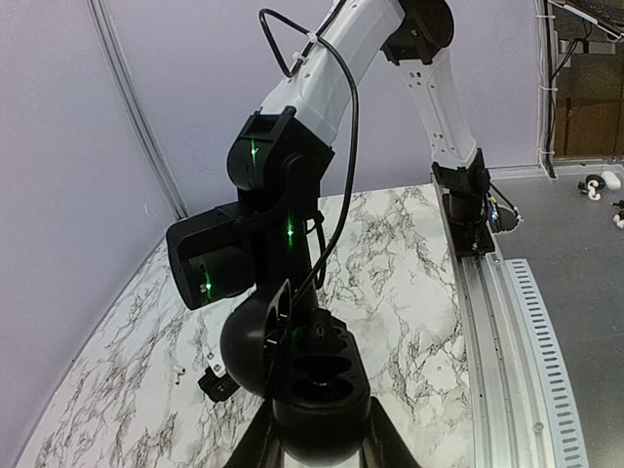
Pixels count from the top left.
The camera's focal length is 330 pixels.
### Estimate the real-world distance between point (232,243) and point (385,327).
26.8 cm

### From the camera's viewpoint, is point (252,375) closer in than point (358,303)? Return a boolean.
true

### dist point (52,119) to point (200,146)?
40.5 cm

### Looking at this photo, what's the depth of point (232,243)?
25.1 cm

